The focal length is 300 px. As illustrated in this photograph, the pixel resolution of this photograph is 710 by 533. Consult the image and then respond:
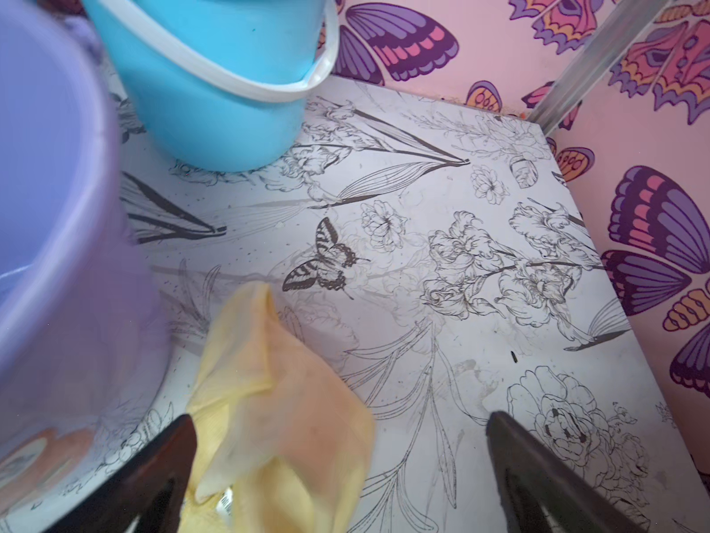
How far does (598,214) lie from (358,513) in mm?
485

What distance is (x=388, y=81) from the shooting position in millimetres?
486

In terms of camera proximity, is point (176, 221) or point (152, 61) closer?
point (152, 61)

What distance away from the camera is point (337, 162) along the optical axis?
36.1 centimetres

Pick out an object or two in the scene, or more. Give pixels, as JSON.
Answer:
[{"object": "cloth", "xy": [274, 406]}, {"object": "bucket wall", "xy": [7, 229]}]

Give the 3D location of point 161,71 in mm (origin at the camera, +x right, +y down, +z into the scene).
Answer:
(-133, -125, 198)

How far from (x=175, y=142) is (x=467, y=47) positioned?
0.431 metres

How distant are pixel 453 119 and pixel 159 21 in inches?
15.85

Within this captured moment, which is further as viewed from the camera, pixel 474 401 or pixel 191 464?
pixel 474 401

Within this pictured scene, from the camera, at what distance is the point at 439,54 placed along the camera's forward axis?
1.503 feet

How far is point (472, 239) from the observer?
1.182 feet

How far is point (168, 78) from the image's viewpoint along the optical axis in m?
0.203

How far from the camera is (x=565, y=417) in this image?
0.944 ft

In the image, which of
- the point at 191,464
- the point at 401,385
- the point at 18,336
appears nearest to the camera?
the point at 18,336

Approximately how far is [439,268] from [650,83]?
37.0 centimetres

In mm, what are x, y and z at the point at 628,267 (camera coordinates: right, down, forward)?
(358, 1, 409)

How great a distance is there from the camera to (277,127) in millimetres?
282

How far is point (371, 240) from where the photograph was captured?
32.2 cm
